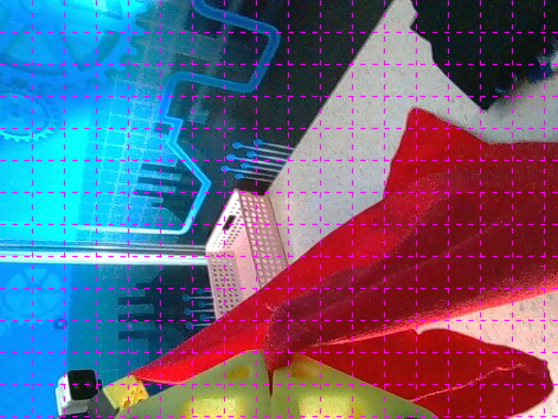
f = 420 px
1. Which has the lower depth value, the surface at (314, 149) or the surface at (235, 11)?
surface at (235, 11)
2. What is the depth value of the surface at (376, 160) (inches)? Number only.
25.7
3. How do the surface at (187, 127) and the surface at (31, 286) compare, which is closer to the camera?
surface at (187, 127)
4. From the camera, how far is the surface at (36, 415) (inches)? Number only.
31.5
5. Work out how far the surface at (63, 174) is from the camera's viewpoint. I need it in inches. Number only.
31.7
